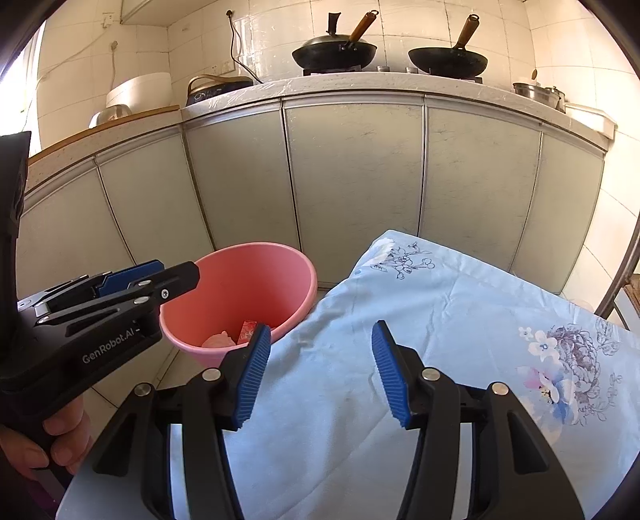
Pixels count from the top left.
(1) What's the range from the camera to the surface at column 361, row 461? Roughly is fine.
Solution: Roughly 14 centimeters
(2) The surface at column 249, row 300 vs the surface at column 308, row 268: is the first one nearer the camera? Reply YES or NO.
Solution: NO
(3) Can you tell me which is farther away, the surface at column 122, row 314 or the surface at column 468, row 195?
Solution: The surface at column 468, row 195
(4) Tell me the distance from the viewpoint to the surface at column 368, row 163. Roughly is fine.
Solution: Roughly 65 centimeters
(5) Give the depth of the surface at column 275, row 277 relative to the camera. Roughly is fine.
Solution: Roughly 41 centimeters
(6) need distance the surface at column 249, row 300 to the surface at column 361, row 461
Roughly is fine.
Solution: Roughly 35 centimeters
